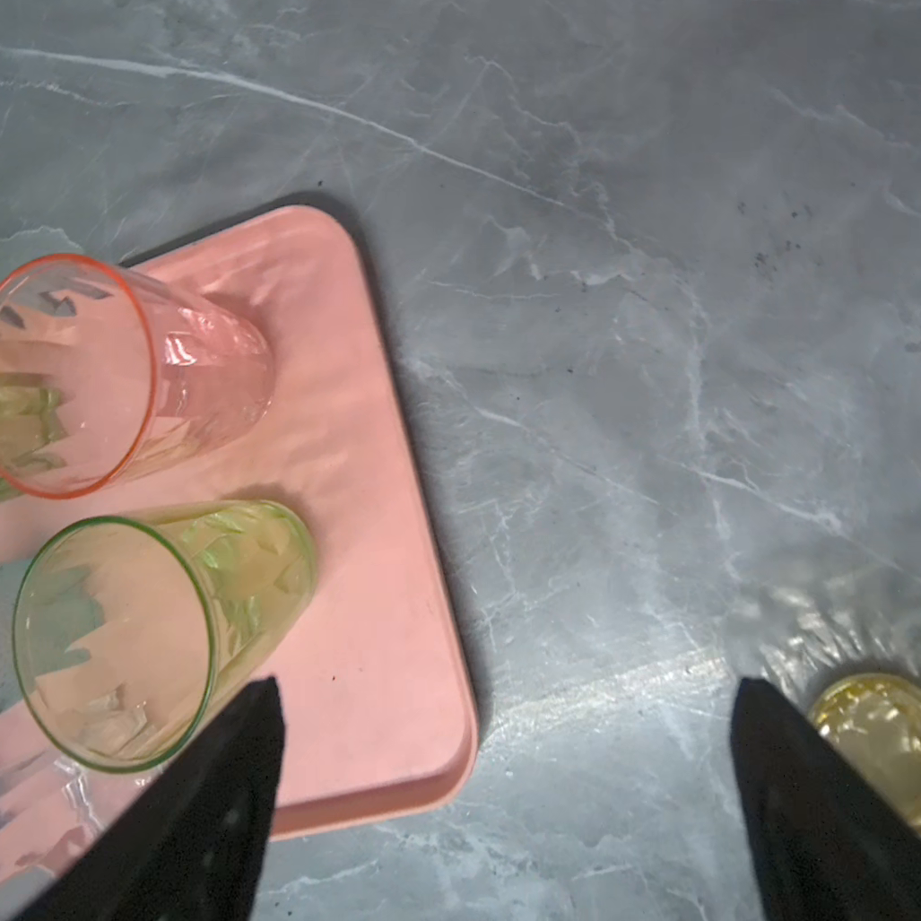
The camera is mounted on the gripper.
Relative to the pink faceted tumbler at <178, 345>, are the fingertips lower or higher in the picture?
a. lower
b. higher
a. lower
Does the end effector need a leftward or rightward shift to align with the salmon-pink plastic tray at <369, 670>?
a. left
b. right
a. left
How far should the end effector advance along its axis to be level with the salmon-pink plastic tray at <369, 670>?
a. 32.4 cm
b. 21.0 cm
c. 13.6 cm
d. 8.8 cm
c. 13.6 cm
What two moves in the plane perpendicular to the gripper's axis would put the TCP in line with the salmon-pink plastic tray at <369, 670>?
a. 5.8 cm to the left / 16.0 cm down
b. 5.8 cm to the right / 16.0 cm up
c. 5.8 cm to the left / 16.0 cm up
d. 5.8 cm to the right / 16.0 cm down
a. 5.8 cm to the left / 16.0 cm down
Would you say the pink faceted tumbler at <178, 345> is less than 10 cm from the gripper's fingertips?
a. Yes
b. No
b. No
